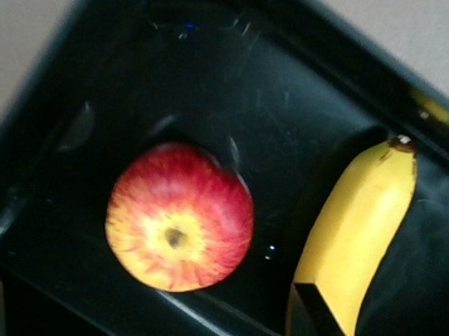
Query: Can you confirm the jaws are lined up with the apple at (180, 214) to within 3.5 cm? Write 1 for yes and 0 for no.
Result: 1
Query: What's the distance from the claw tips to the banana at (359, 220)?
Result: 14.1 cm.
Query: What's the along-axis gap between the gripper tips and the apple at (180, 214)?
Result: 6.7 cm.
